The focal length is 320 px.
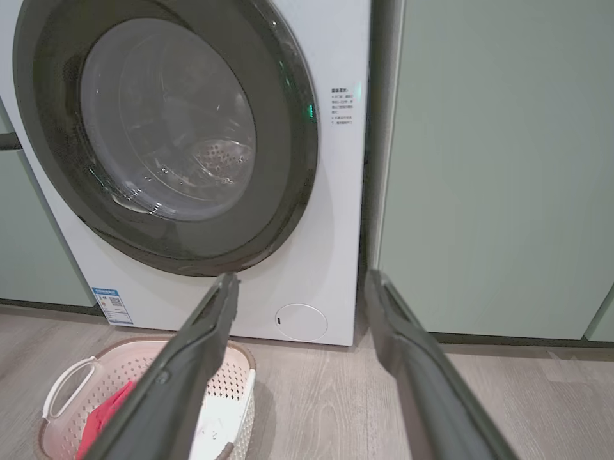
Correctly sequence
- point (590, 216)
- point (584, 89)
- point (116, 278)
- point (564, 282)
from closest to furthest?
point (584, 89)
point (590, 216)
point (564, 282)
point (116, 278)

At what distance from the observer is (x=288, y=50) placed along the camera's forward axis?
1.259 feet

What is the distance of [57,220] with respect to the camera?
0.620m

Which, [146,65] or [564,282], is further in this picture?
[564,282]

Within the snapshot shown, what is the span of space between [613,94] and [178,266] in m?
0.719

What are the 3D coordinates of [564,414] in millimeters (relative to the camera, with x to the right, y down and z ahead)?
(482, 346, 580)

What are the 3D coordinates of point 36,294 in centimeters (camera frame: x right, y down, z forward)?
(-68.4, 16.5, 75.9)

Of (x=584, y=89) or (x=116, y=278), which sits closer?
(x=584, y=89)

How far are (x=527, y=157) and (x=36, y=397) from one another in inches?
40.62

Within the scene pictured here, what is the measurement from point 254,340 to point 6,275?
25.11 inches

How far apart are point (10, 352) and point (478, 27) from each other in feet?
3.860

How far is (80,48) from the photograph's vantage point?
43.8 centimetres

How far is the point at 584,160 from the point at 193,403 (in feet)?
1.964

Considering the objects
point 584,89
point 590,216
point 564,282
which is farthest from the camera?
point 564,282

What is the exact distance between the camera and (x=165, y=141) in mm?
532

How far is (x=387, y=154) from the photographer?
479mm

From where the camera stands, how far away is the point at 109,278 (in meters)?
0.687

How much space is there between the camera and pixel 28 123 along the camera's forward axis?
487mm

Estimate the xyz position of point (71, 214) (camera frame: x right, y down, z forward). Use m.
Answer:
(-0.469, -0.030, 0.607)

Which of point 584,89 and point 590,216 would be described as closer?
point 584,89

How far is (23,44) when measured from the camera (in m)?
0.424

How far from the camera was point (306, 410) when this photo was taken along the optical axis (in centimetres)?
59.8

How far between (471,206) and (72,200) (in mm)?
690
